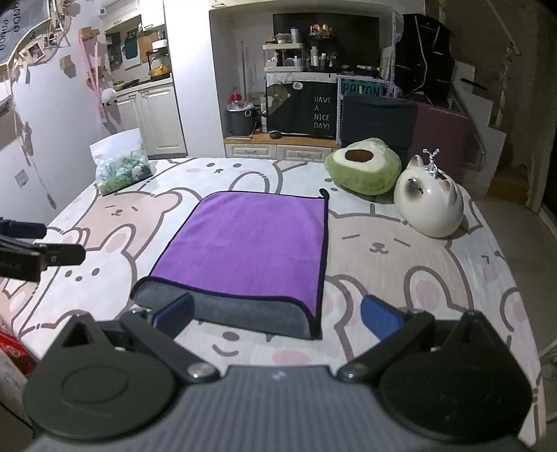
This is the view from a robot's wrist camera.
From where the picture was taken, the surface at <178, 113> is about 7 ft away.
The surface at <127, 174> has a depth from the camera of 2 ft.
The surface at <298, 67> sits 6 ft from the camera.
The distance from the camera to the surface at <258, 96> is 7 ft.
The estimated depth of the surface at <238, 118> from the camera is 7 ft.
